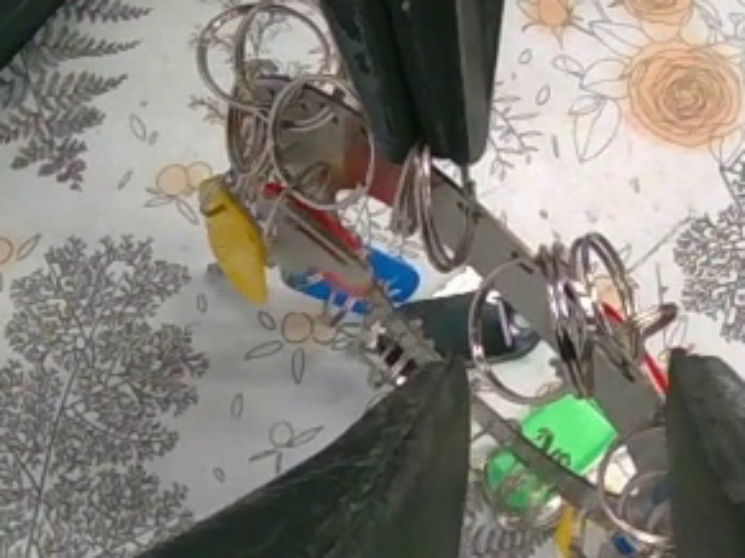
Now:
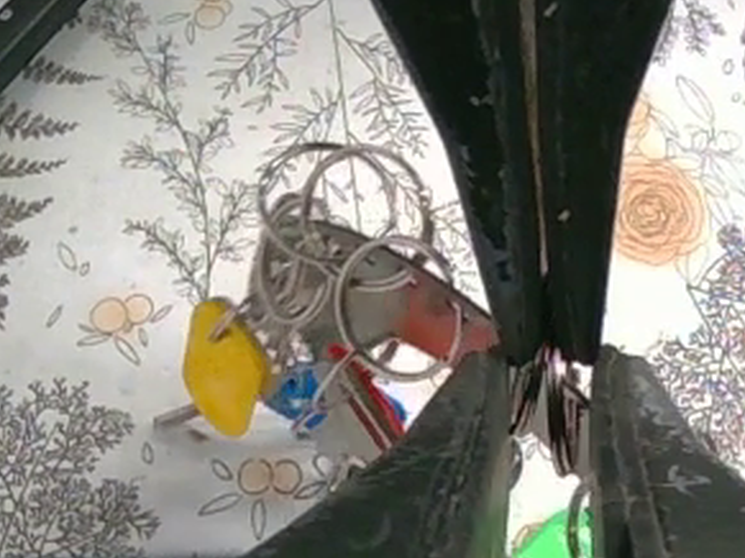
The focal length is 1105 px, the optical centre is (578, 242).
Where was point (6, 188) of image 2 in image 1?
[87, 65]
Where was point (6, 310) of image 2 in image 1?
[83, 174]
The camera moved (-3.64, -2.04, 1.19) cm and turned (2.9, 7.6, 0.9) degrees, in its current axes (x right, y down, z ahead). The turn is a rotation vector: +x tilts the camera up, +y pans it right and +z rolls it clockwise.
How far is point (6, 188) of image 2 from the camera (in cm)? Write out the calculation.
Match in image 1: (87, 65)
Lens distortion: small
Without the rotation = (87, 65) rotated by (-2.9, -7.6, -0.9) degrees = (-99, 121)
Shift in x = -99 - 6 = -105 px
Pixels from centre = -99 - 578 = -677 px
Depth = (focal length * move right - pixels from centre * move ahead) / shift = (1105 * (-3.64) - (-677) * 1.19) / (-105) = (-4022.2 - (-805.63)) / (-105) = -3216.57 / (-105) = 30.6 cm
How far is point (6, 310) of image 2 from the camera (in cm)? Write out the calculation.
Match in image 1: (83, 174)
Lens distortion: small
Without the rotation = (83, 174) rotated by (-2.9, -7.6, -0.9) degrees = (-105, 237)
Shift in x = -105 - 6 = -111 px
Pixels from centre = -105 - 578 = -683 px
Depth = (focal length * move right - pixels from centre * move ahead) / shift = (1105 * (-3.64) - (-683) * 1.19) / (-111) = (-4022.2 - (-812.77)) / (-111) = -3209.43 / (-111) = 28.9 cm
